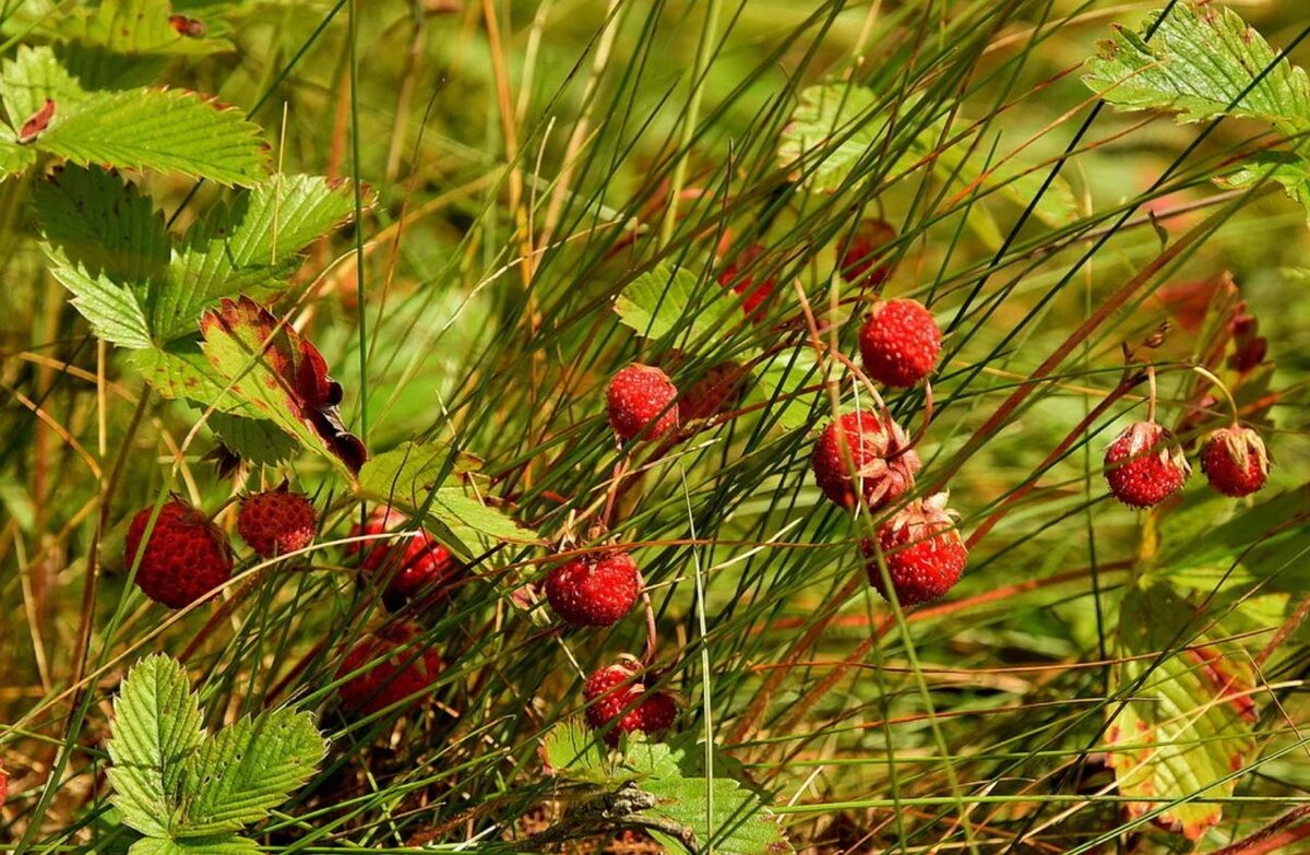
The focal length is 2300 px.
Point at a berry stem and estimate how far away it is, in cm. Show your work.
Location: (648, 624)
Edge pixels: (640, 571), (650, 665)
Span in the image = √((650 − 640)² + (665 − 571)²) = 95 px
True span ≈ 1.2 cm
Distance from the camera = focal length × true span / span in the image = 2300 × 1.2 / 95 = 29.1 cm
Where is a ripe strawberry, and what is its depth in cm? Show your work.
Location: (866, 458)
Edge pixels: (813, 454), (918, 467)
Span in the image = √((918 − 813)² + (467 − 454)²) = 106 px
True span ≈ 1.2 cm
Distance from the camera = focal length × true span / span in the image = 2300 × 1.2 / 106 = 26.0 cm
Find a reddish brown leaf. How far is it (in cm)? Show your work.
Location: (280, 373)
Edge pixels: (214, 308), (362, 463)
Span in the image = √((362 − 214)² + (463 − 308)²) = 214 px
True span ≈ 2.7 cm
Distance from the camera = focal length × true span / span in the image = 2300 × 2.7 / 214 = 29.0 cm
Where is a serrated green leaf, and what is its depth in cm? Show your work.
Location: (1177, 713)
Edge pixels: (1160, 585), (1192, 836)
Span in the image = √((1192 − 1160)² + (836 − 585)²) = 253 px
True span ≈ 3.7 cm
Distance from the camera = focal length × true span / span in the image = 2300 × 3.7 / 253 = 33.6 cm
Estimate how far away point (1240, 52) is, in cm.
30.0
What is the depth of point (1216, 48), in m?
0.30
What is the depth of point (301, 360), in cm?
28.9
